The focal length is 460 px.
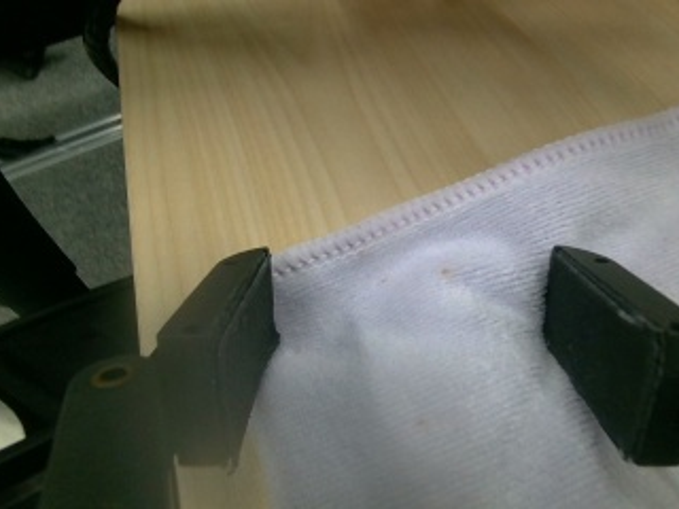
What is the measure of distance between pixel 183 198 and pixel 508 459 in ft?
0.39

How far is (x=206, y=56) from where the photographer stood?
188 mm

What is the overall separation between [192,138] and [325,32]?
68mm

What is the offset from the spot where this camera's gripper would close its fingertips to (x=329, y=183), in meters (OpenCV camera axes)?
(-0.019, -0.028, 0.031)

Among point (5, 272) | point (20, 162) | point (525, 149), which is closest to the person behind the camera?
point (525, 149)

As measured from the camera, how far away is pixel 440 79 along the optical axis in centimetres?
15.7

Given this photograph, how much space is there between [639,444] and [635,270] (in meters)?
0.04

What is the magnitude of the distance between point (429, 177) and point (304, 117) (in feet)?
0.17

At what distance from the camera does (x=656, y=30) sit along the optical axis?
0.494ft

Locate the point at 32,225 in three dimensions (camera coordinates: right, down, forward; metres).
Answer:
(-0.207, -0.019, 0.324)

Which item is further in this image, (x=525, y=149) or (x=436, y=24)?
(x=436, y=24)

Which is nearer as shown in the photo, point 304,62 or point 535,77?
point 535,77

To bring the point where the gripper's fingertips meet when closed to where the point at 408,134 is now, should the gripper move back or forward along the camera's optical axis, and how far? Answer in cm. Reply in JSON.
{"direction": "forward", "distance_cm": 3.5}

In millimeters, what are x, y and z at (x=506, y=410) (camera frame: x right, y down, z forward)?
(31, 29, 84)

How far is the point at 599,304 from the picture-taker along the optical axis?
7.6 cm

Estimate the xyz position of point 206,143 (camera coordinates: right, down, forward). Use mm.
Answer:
(-45, -38, 162)

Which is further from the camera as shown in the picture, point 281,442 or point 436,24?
point 436,24

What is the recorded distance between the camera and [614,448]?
0.258ft

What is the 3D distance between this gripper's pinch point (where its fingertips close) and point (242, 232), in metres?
0.05

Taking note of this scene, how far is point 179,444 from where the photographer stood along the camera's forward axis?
7.1 centimetres

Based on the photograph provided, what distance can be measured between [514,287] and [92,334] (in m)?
0.28

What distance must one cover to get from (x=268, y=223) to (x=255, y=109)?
0.05 meters

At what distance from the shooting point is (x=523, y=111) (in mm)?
143

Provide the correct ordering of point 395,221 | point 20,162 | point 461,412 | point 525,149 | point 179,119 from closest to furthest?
1. point 461,412
2. point 395,221
3. point 525,149
4. point 179,119
5. point 20,162

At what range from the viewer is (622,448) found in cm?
7.1

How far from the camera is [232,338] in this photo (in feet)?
0.25

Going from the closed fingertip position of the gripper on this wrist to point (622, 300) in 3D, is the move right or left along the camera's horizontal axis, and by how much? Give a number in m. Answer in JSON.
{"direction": "right", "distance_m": 0.030}
